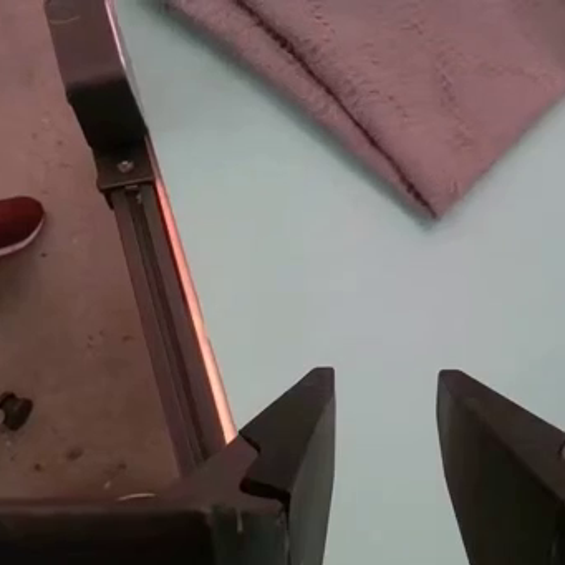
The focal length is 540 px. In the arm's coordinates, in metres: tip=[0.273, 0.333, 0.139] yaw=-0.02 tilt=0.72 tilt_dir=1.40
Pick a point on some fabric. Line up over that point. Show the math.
Fabric: at (426, 77)
Spot straight below the gripper: (311, 446)
Offset right in the picture ~ 0.059 m
Offset up in the picture ~ 0.202 m
Picture right, in the arm's axes = (cos(yaw), sin(yaw)) = (cos(-0.02), sin(-0.02)) = (1.000, -0.020)
Picture up, in the arm's axes = (-sin(yaw), cos(yaw)) = (0.020, 1.000)
Move = offset right * picture right + offset up * picture up = 0.059 * (1.000, -0.020) + 0.202 * (0.020, 1.000) = (0.063, 0.201) m
Goal = tip + move = (0.273, 0.333) + (0.063, 0.201) = (0.336, 0.534) m
Distance to move = sqrt(0.063**2 + 0.201**2) = 0.211 m
Lined up before the move (within 0.02 m)? 0.211 >= 0.02, so no
